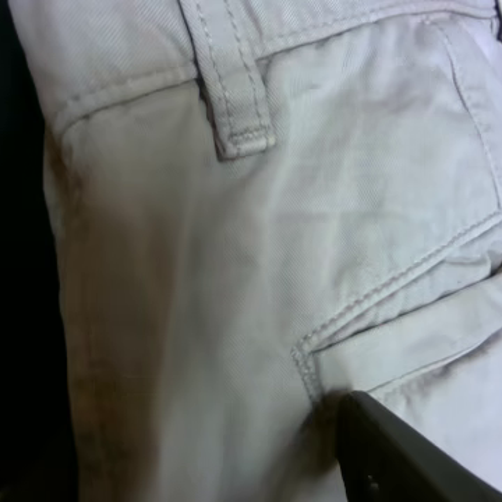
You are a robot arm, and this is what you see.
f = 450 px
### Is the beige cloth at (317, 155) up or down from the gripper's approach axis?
Up

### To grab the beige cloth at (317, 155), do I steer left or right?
Right

